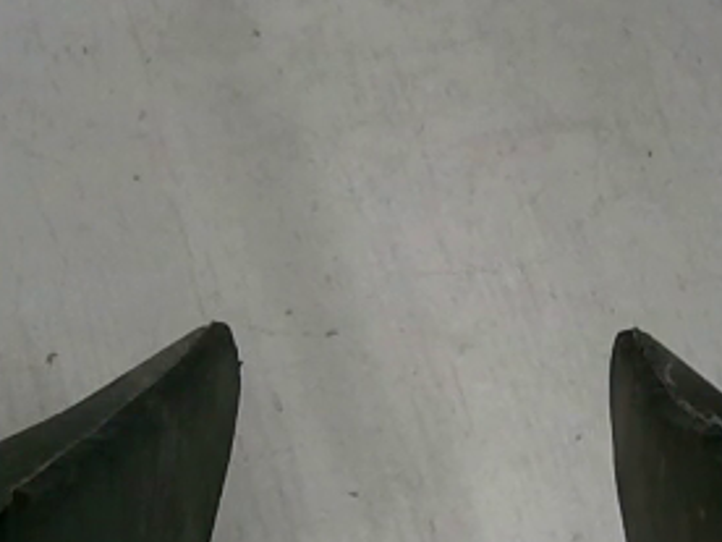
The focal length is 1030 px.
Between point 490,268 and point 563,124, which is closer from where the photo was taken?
point 490,268

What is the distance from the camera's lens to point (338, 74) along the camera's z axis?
0.800ft

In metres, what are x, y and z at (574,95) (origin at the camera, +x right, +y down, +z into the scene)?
(0.058, -0.048, 0.275)

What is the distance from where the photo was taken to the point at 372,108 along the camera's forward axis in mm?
246

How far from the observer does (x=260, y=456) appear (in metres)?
0.214

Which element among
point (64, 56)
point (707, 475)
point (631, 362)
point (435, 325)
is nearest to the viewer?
point (707, 475)

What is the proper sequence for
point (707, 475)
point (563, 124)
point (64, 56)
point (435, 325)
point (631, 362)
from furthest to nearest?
1. point (563, 124)
2. point (435, 325)
3. point (64, 56)
4. point (631, 362)
5. point (707, 475)

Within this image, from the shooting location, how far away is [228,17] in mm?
235

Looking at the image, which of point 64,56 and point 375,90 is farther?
point 375,90

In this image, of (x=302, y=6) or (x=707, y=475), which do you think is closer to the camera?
(x=707, y=475)

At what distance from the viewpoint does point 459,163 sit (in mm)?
253

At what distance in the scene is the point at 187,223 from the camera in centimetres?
21.9

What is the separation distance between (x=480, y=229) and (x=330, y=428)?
0.063 m

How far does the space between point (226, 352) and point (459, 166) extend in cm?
11.7

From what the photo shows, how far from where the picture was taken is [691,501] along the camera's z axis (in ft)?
0.317

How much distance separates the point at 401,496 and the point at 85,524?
0.137 metres

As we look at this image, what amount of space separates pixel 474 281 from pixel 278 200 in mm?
52

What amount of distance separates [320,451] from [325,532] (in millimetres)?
17

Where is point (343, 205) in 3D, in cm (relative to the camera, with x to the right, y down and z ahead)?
(-0.4, -1.5, 23.6)

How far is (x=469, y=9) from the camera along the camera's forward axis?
266 millimetres

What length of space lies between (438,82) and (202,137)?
65 mm

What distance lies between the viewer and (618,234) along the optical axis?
0.889 ft

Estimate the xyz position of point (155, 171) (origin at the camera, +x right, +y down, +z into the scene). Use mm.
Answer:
(-42, -21, 219)
